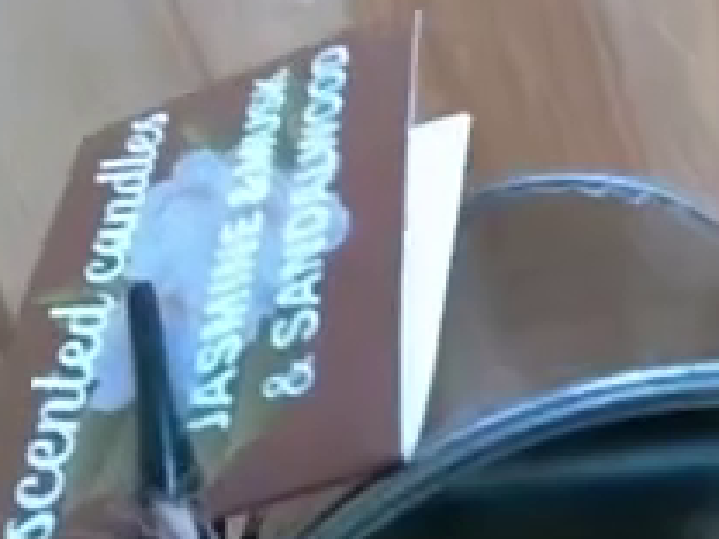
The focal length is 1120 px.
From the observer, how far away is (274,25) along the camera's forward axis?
0.490 feet

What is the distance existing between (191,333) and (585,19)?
0.275ft

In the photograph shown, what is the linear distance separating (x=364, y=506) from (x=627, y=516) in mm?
18

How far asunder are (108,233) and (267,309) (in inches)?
0.93

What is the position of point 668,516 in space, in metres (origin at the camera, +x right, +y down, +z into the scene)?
(0.021, 0.017, 0.073)

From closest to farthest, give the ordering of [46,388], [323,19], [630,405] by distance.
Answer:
[630,405], [46,388], [323,19]

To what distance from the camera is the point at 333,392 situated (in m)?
0.074

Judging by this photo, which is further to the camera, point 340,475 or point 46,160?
point 46,160

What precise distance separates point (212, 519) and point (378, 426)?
12 mm

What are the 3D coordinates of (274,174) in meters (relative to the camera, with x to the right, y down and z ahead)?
(-0.006, -0.008, 0.094)

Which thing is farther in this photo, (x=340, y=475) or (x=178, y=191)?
(x=178, y=191)

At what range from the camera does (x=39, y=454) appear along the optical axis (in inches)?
3.30

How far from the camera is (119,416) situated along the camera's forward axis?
0.083 meters

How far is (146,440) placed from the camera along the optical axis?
0.255 ft

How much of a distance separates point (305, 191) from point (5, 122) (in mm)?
77

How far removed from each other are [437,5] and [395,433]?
0.091 m

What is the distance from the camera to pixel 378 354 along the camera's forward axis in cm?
7.4

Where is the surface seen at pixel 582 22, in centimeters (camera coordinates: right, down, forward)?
(3.0, -3.3, 14.7)

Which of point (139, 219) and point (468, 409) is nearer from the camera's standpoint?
point (468, 409)

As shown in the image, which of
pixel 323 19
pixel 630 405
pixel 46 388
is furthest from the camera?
pixel 323 19

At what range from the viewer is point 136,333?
0.086 metres

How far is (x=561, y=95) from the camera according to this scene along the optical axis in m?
0.149

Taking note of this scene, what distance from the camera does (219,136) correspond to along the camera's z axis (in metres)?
0.102
